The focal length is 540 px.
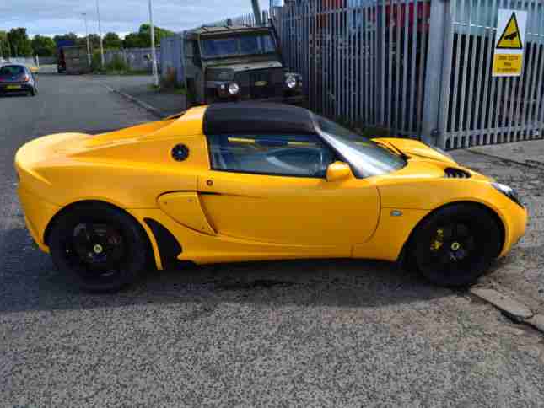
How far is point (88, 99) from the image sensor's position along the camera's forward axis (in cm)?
2281

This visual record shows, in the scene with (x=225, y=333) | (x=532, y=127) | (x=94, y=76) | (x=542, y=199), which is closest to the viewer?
(x=225, y=333)

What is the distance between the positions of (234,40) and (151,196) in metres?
8.54

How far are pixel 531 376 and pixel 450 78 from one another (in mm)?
6478

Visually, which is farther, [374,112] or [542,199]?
[374,112]

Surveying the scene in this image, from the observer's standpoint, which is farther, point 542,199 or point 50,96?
point 50,96

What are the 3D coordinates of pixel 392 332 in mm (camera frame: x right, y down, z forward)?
(767, 818, 3414)

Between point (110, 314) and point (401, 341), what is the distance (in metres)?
1.97

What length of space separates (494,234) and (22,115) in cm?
1572

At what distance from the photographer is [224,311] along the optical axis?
12.3ft

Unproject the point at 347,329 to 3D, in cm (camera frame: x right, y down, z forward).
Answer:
(48, 81, 346)

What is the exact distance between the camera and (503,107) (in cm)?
910

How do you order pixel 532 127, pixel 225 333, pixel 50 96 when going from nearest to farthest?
pixel 225 333, pixel 532 127, pixel 50 96

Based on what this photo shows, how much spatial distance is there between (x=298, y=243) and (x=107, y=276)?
1.44 metres

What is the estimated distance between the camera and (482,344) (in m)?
3.27

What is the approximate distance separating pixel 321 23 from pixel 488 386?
10.0 meters

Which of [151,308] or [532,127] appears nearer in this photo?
[151,308]

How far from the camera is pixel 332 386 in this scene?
288 centimetres

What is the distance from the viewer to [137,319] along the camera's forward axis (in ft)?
12.0

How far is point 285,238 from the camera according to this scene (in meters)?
3.93

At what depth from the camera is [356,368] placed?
3034mm

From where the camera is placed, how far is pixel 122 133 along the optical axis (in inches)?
173

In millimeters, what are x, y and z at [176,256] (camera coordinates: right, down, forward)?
(-701, 388, 3966)
